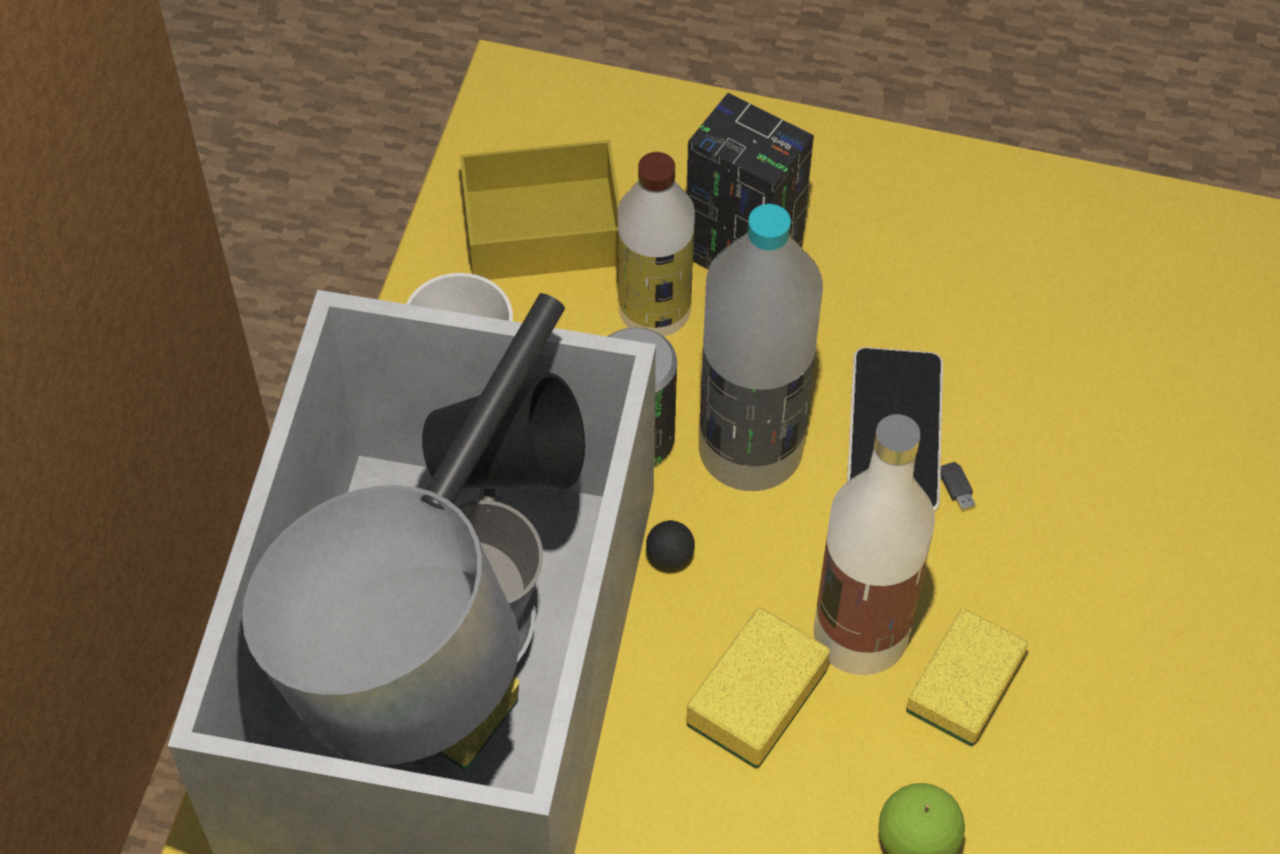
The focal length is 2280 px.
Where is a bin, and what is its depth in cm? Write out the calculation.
Position in the image: (541, 209)
Edges: (536, 147), (549, 272)
Span in the image = √((549 − 536)² + (272 − 147)²) = 126 px
Real span ≈ 11.5 cm
Depth = focal length × real span ÷ span in the image = 2280 × 11.5 ÷ 126 = 208.1 cm
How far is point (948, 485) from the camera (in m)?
1.873
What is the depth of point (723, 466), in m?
1.861
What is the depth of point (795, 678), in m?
1.748
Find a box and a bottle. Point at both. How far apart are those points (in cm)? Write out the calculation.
Box: pixel (744, 174), depth ≈ 185.8 cm
Bottle: pixel (758, 354), depth ≈ 170.8 cm
Offset across the image ≈ 15.2 cm
Depth offset = 185.8 − 170.8 = 15.0 cm
Straight-line distance = √(offset across the image² + depth offset²) = √(15.2² + 15.0²) = 21.4 cm
